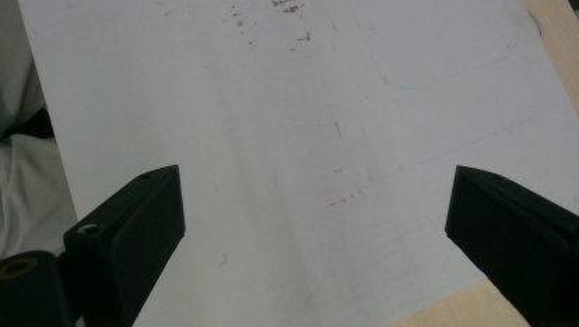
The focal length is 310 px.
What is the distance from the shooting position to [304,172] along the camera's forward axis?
27.7 cm

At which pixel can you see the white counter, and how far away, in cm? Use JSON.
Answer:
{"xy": [305, 134], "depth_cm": 28.4}

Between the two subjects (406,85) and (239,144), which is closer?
(239,144)

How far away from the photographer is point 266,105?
0.930ft

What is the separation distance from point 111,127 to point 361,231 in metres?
0.24

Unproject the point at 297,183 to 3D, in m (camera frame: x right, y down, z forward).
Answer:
(0.007, 0.018, 0.275)

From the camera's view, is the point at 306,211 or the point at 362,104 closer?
the point at 306,211

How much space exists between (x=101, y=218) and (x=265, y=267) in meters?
0.21

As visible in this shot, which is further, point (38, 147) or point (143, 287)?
point (38, 147)

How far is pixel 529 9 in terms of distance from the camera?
0.37m

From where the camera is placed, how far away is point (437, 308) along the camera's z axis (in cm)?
27.4

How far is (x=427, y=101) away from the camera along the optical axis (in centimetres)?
30.7

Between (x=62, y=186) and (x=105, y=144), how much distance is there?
6.58 inches

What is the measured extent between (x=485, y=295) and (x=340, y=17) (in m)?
0.30

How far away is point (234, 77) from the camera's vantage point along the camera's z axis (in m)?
0.28

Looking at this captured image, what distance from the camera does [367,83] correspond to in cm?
30.1

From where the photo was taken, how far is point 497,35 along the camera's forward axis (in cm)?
33.3

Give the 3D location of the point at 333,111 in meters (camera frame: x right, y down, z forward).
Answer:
(0.042, -0.050, 0.292)
